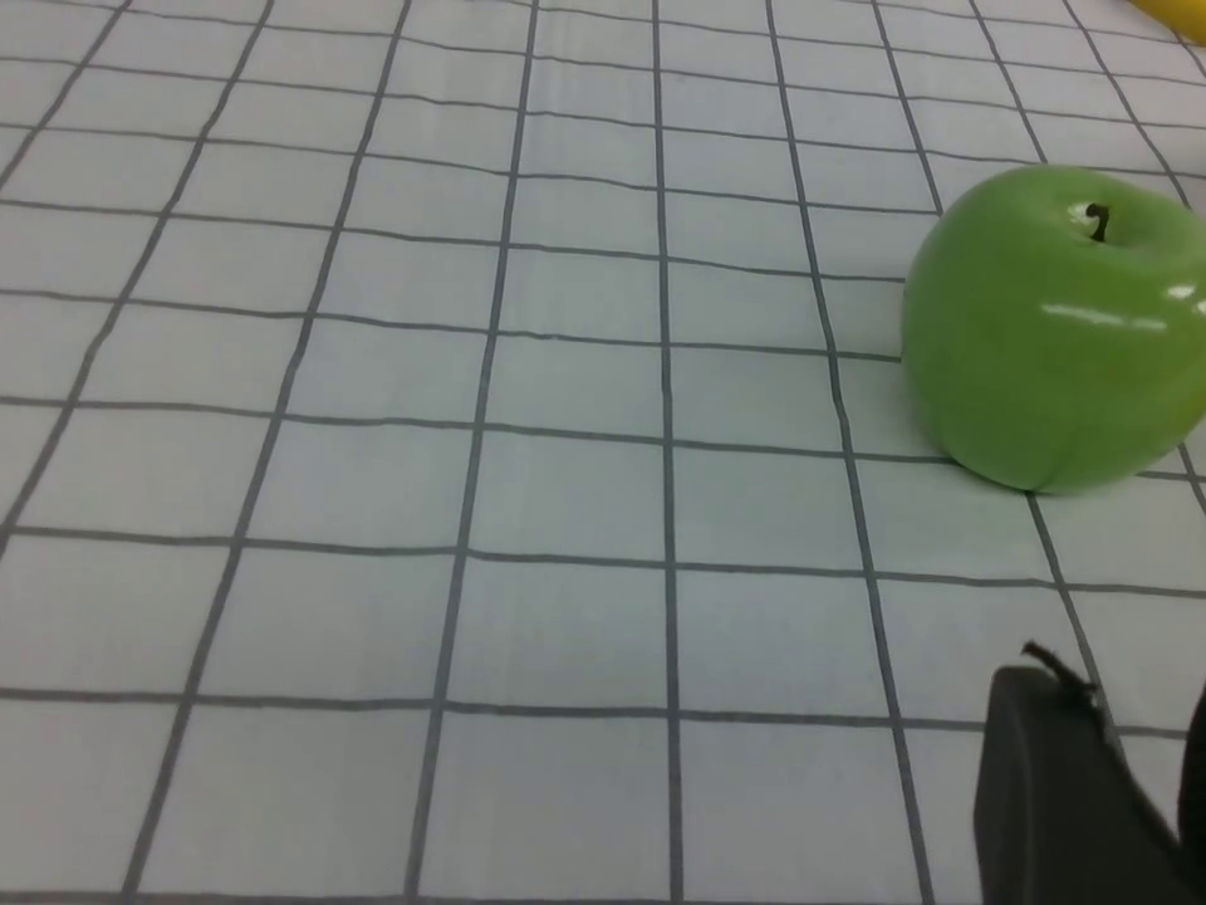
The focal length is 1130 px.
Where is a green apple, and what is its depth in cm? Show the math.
Location: (1072, 290)
Opposite edges: (1013, 487), (1115, 179)
Span in pixels = sqrt((1115 - 1013)**2 + (487 - 179)**2) = 324 px
Real span ~ 7.7 cm
Depth = focal length * real span / span in pixels = 1130 * 7.7 / 324 = 26.9 cm
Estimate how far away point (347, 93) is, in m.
0.384
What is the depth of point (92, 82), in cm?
36.5
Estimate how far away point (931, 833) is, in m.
0.225
